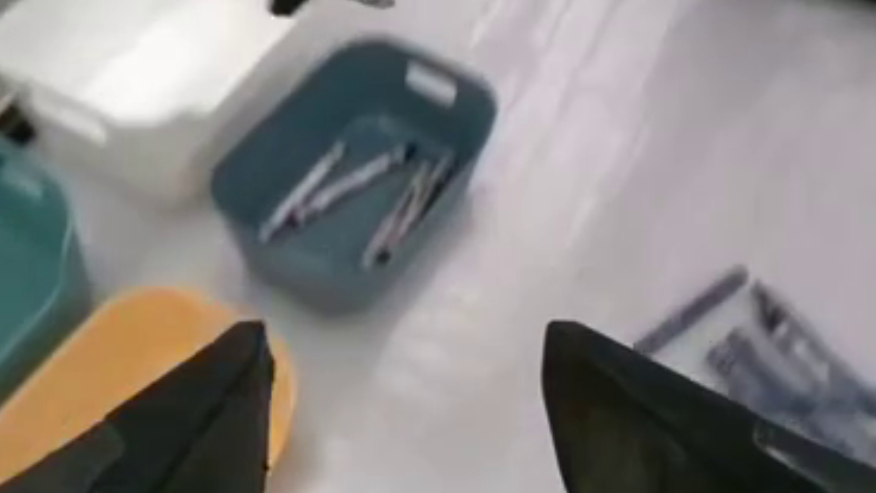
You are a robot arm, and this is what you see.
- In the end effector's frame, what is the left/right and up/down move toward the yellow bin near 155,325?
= left by 9.9 cm / down by 12.0 cm
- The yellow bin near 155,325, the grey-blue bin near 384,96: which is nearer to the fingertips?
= yellow bin
